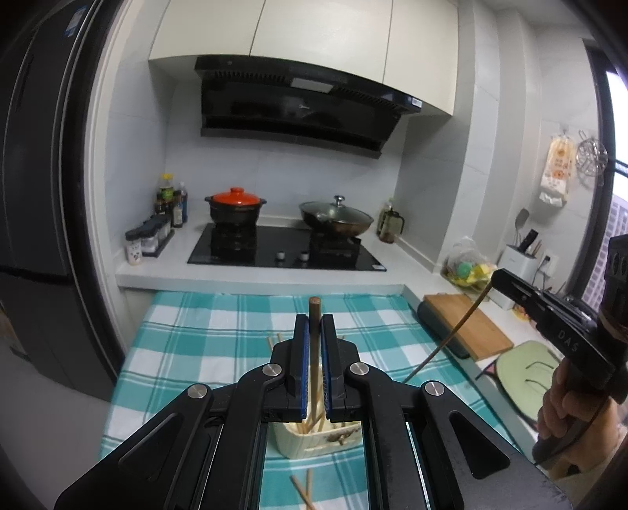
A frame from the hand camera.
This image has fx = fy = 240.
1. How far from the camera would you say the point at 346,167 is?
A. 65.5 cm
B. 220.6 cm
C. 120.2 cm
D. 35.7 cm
C.
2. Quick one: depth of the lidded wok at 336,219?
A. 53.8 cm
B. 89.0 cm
B.
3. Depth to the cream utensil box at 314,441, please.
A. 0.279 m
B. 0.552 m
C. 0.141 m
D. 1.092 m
A.
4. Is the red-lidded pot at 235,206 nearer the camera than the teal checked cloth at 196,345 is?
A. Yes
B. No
B.
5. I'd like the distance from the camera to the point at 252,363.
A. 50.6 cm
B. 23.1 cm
A.
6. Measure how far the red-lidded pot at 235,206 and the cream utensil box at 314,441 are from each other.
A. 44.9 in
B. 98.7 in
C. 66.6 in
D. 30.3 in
D.
